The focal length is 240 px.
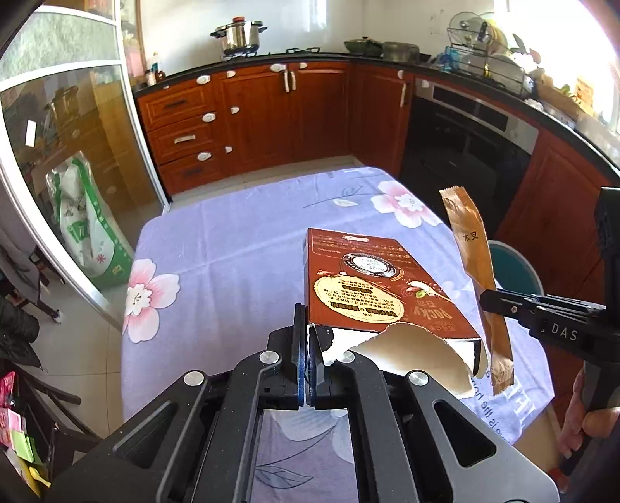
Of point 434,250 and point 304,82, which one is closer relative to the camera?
point 434,250

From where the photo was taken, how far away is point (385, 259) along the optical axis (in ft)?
0.584

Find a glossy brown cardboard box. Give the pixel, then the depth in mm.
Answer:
(371, 294), 132 mm

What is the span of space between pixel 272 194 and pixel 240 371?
0.442 metres

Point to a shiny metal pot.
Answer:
[236,34]

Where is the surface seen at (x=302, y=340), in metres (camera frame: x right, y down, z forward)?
(0.000, 0.037, 0.095)

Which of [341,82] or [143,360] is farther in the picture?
[341,82]

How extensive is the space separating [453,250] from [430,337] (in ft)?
1.074

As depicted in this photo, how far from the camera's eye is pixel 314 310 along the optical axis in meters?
0.111

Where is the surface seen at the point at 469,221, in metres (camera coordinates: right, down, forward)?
(0.149, -0.027, 0.174)

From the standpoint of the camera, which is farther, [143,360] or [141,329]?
[141,329]

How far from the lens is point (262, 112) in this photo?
115.5 centimetres

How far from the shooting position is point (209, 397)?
0.063 meters

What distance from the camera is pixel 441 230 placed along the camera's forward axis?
394 mm

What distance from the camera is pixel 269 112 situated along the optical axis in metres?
1.165

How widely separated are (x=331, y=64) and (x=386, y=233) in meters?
1.218

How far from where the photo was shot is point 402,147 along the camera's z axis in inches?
39.97

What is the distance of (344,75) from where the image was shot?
3.634ft

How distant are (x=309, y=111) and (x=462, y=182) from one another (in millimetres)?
937
